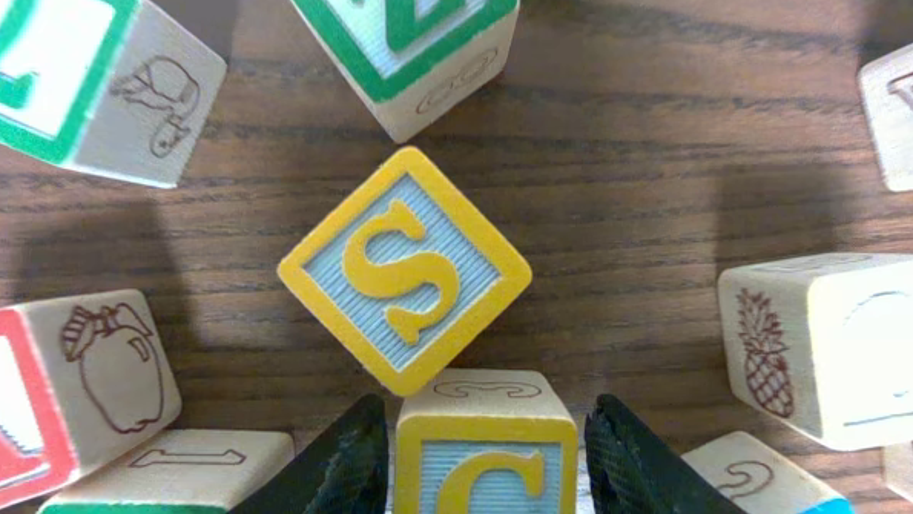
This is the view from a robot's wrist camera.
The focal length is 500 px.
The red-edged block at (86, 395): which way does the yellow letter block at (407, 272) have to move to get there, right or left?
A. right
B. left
B
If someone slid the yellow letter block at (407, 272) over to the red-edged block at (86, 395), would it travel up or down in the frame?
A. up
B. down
B
